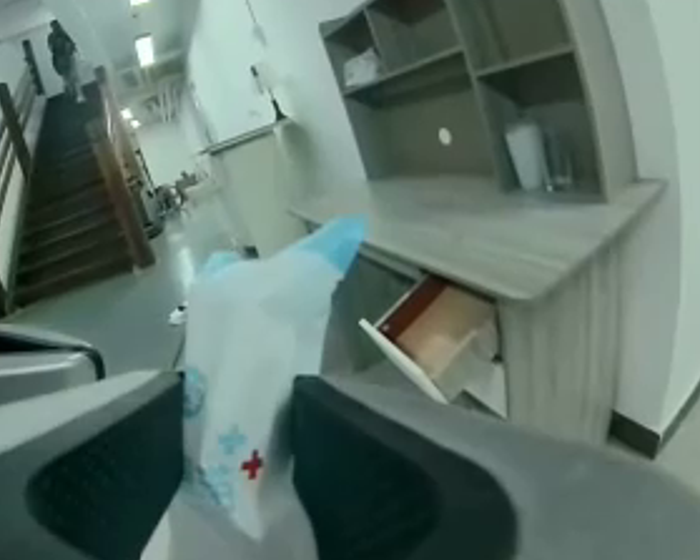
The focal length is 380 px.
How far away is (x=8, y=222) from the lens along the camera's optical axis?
279.1 cm

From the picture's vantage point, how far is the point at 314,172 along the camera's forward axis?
2.13 metres

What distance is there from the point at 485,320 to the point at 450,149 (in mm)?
682

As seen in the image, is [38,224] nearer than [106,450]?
No

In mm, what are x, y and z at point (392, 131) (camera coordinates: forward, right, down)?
(1345, 174, -531)

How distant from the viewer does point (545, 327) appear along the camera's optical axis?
2.228 ft

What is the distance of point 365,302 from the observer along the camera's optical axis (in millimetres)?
1533

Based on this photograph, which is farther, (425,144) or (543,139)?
(425,144)

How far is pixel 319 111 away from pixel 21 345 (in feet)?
5.95

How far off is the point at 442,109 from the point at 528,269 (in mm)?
705

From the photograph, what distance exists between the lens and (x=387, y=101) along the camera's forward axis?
4.207ft

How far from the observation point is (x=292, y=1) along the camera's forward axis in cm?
143.9

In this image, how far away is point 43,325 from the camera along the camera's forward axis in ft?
6.58

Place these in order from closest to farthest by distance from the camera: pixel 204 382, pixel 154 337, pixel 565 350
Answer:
pixel 204 382, pixel 565 350, pixel 154 337

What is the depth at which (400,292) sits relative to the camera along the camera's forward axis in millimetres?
1495

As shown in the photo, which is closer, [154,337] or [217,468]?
[217,468]

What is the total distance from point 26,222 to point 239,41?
291.2cm

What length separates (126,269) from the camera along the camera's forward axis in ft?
9.19

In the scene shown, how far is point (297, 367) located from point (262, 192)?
1.74 metres

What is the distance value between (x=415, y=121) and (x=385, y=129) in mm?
177

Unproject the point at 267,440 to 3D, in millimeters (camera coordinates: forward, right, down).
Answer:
(108, -22, 47)

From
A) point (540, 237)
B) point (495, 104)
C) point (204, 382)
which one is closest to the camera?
point (204, 382)

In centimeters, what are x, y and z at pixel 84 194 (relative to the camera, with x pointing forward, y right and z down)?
(309.0, -262.8, -76.1)
